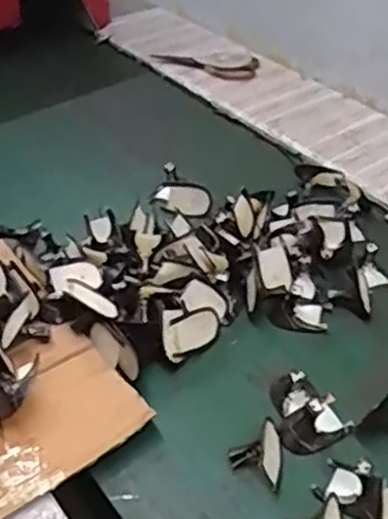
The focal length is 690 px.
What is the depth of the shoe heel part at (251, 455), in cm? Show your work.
Edges: (271, 419), (271, 489)
Actual span across the view ≈ 6.8 cm
Span in pixels = 489 - 419 = 70 px
Distance from the camera = focal length · actual span / span in pixels = 690 · 6.8 / 70 = 67.0 cm
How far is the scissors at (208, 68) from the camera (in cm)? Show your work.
Edges: (152, 57), (259, 60)
Actual span across the view ≈ 20.7 cm
Span in pixels = √((259 - 152)² + (60 - 57)²) = 107 px
Distance from the camera = focal length · actual span / span in pixels = 690 · 20.7 / 107 = 133.5 cm
